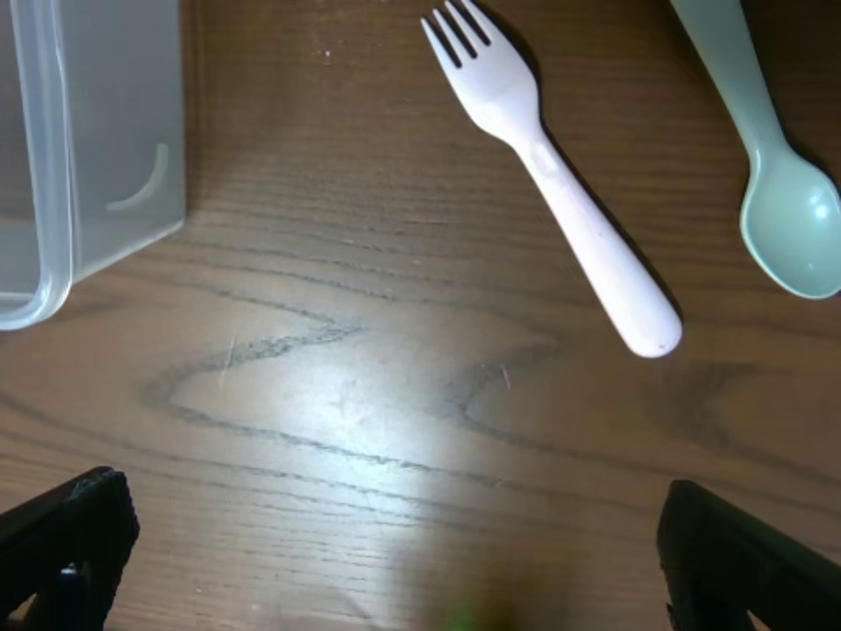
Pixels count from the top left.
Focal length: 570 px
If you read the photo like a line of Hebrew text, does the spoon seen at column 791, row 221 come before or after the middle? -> before
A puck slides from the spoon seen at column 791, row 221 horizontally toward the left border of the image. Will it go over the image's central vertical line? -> yes
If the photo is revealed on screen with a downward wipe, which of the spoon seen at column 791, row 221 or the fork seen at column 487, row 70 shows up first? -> the fork
